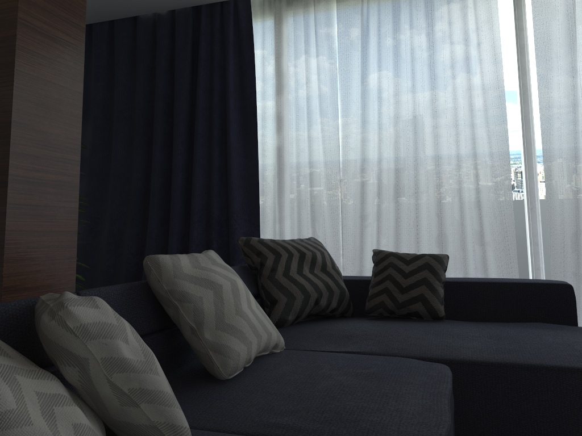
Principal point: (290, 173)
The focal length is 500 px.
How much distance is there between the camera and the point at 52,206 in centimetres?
253

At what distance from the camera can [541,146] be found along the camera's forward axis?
3317 mm

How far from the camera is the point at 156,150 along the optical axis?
12.8 ft

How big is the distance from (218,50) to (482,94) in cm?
196

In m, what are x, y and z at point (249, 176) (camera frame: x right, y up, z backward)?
(-0.30, -0.02, -3.71)

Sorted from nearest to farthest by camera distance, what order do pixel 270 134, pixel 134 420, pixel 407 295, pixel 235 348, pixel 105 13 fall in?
pixel 134 420 < pixel 235 348 < pixel 407 295 < pixel 270 134 < pixel 105 13

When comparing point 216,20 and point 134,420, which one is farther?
point 216,20

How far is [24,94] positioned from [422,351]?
6.94ft

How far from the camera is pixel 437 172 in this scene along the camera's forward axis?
3.30 metres

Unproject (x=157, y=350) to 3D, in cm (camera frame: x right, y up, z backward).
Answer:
(-42, -57, -160)

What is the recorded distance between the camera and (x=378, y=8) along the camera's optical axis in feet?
11.8

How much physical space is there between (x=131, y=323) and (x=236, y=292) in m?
0.36

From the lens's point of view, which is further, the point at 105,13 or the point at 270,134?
the point at 105,13

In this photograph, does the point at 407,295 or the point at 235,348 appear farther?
the point at 407,295

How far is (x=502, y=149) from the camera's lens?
3.24 meters

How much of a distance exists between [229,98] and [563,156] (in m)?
2.29

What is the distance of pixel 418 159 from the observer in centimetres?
339

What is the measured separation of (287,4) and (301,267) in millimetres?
2201

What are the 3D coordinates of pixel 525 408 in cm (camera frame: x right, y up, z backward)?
(80, -81, -172)

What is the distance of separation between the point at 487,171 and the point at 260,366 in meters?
2.23

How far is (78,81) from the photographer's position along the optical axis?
2.75 meters

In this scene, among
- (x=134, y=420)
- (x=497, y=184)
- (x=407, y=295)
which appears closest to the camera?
(x=134, y=420)

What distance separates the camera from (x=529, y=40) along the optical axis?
11.2ft
